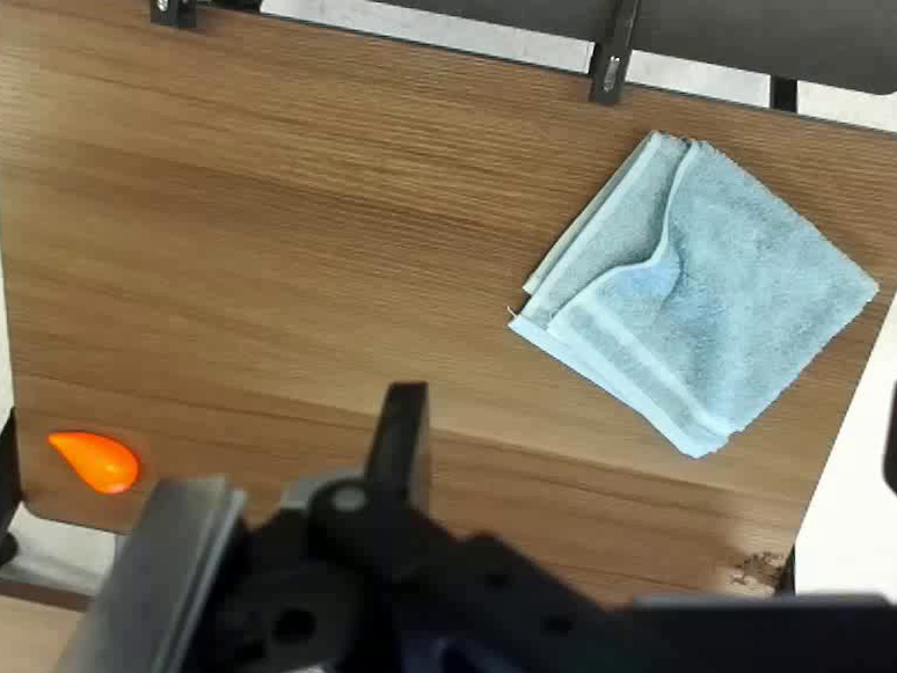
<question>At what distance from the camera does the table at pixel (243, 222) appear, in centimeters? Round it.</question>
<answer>60 cm</answer>
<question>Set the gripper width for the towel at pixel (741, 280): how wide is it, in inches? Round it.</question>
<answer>7 in</answer>
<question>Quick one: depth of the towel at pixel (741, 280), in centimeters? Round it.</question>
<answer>55 cm</answer>
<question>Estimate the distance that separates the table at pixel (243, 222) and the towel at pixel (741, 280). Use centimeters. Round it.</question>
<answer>34 cm</answer>
